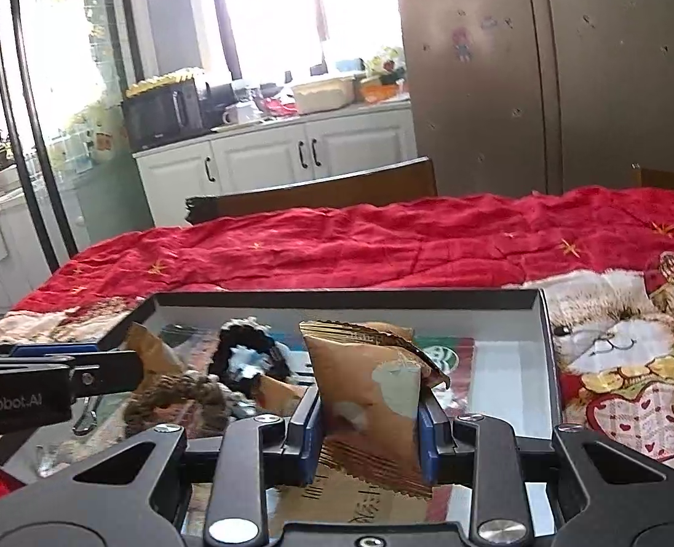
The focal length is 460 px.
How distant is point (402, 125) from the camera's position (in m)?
1.670

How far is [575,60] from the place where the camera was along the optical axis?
42.83 inches

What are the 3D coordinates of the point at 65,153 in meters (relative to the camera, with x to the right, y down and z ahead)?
(-1.248, -0.549, 1.782)

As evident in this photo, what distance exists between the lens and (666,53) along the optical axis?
98.2 centimetres

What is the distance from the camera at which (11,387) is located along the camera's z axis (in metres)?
0.115

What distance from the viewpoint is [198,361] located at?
0.334 m

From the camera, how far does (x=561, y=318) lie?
0.990ft

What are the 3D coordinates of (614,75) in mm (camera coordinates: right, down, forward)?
(794, -589, 1069)

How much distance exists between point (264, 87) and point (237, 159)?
0.426 meters

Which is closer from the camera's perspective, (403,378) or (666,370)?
(403,378)

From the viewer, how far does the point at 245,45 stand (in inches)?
84.37

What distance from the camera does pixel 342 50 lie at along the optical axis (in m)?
1.969

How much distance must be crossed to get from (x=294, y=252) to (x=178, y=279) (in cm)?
14.1

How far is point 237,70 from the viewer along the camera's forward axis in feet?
7.218

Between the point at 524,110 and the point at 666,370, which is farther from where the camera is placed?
the point at 524,110

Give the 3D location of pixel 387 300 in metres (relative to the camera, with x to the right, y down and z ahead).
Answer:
(0.034, 0.018, 0.315)

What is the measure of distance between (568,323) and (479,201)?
10.67 inches

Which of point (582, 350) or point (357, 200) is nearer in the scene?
point (582, 350)

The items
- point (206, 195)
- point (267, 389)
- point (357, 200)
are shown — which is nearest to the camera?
point (267, 389)

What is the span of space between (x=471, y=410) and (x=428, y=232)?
0.933 feet

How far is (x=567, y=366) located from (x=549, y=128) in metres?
1.160

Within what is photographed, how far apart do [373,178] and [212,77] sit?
1.529m

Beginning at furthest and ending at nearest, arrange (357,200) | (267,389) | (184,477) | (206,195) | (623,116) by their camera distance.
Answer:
1. (206,195)
2. (623,116)
3. (357,200)
4. (267,389)
5. (184,477)
